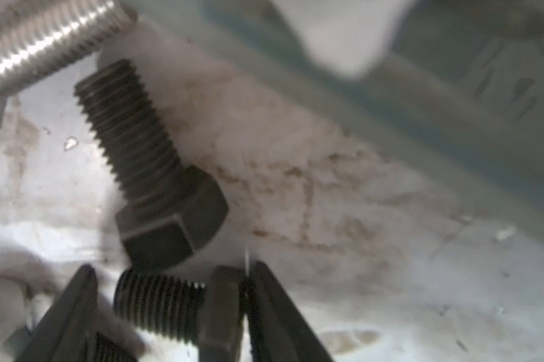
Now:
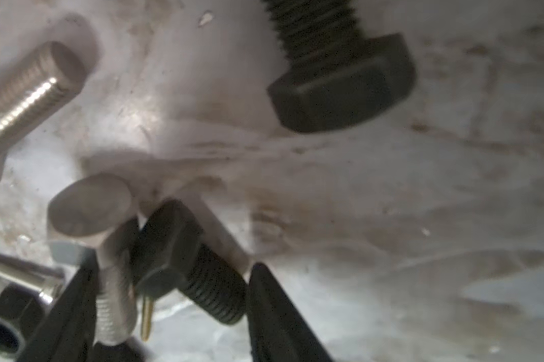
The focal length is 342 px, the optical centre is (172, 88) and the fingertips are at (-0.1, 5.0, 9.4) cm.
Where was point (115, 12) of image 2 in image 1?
out of view
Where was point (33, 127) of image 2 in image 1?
out of view
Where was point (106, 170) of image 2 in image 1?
[0, 273]
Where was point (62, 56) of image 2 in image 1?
out of view
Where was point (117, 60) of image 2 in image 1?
out of view
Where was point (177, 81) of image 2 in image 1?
[53, 194]
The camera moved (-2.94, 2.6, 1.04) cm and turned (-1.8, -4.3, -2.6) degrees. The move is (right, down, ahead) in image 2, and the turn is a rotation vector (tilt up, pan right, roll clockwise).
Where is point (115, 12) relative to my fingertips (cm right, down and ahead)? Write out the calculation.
In image 1: out of view, so can't triangulate
Depth by eye ≈ 8.9 cm
Right of the camera = (x − centre x) × depth ÷ focal length = (115 − 172) × 8.9 ÷ 342 = -1.5 cm
Down from the camera = (y − centre y) × depth ÷ focal length = (12 − 88) × 8.9 ÷ 342 = -2.0 cm
From the fingertips = (right, down, depth) − fingertips = (-1.5, -2.0, 8.9) − (-0.1, 5.0, 9.4) = (-1.4, -7.0, -0.5) cm
Between the fingers? no
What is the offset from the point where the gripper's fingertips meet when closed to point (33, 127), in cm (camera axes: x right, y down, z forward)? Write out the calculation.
In image 1: out of view, so can't triangulate
Depth by eye ≈ 9.5 cm
Right of the camera = (x − centre x) × depth ÷ focal length = (33 − 172) × 9.5 ÷ 342 = -3.9 cm
Down from the camera = (y − centre y) × depth ÷ focal length = (127 − 88) × 9.5 ÷ 342 = 1.1 cm
From the fingertips = (right, down, depth) − fingertips = (-3.9, 1.1, 9.5) − (-0.1, 5.0, 9.4) = (-3.8, -3.9, 0.1) cm
Between the fingers? no
